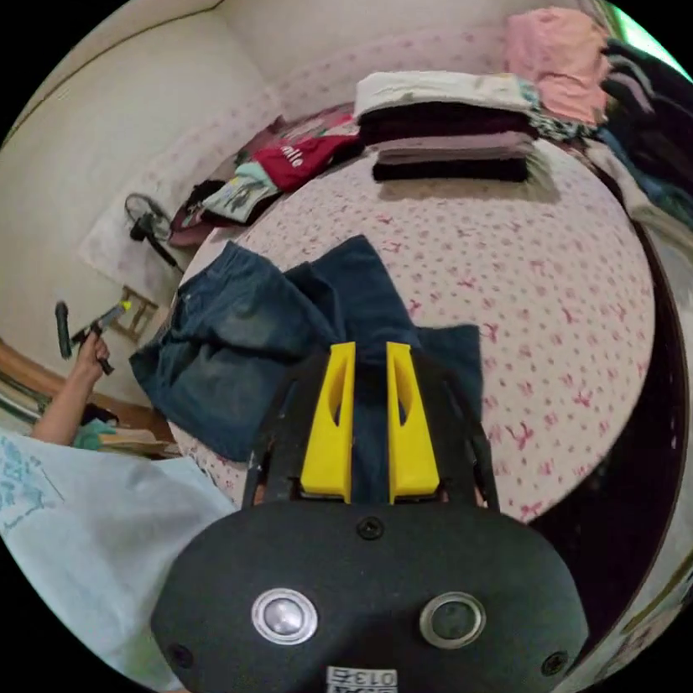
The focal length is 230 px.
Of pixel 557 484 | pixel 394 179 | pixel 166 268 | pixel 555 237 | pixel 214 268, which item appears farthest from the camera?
pixel 166 268

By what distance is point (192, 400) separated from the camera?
1.312 feet

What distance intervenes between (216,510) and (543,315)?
52.1 centimetres

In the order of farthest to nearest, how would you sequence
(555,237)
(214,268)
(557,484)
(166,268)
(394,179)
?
(166,268)
(214,268)
(394,179)
(555,237)
(557,484)

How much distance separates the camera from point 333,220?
1.522 feet

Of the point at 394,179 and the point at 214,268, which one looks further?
the point at 214,268

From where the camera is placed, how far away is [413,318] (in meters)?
0.296

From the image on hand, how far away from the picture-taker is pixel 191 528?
216 millimetres

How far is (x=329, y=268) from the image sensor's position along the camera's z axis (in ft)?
1.250

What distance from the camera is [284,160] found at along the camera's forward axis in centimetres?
58.8

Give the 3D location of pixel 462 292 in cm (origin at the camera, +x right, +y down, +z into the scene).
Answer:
(15.3, -7.2, 28.2)

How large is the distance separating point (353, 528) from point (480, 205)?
47.2 cm

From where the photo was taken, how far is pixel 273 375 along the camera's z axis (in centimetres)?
34.2

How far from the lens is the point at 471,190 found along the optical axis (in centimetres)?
35.2

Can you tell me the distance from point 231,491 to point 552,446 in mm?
431

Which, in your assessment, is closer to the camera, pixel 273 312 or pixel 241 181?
pixel 273 312

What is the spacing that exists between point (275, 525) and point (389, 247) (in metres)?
0.390

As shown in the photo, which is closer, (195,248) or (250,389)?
(250,389)

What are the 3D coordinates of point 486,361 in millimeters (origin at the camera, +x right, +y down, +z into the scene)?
(158, 16, 237)

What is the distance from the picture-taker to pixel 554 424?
17.8cm

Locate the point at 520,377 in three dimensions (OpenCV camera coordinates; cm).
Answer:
(19.1, 3.4, 21.3)

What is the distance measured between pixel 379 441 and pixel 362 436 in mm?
20

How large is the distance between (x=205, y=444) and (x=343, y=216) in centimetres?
51.3
